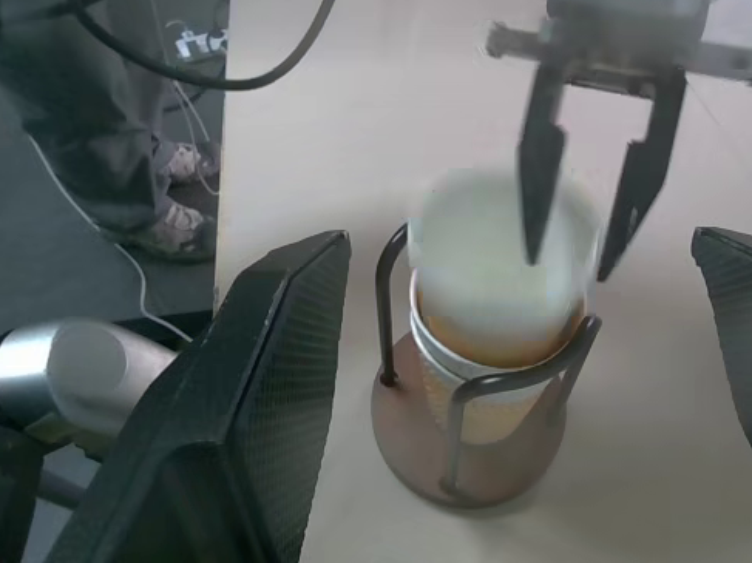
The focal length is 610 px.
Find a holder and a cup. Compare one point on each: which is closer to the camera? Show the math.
Holder: pixel (450, 471), depth ≈ 27.2 cm
Cup: pixel (497, 309), depth ≈ 20.1 cm
Comparison: 20.1 < 27.2
Closer to the camera: cup
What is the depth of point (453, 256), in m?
0.208
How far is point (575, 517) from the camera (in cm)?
28.7
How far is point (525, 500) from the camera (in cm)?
29.1
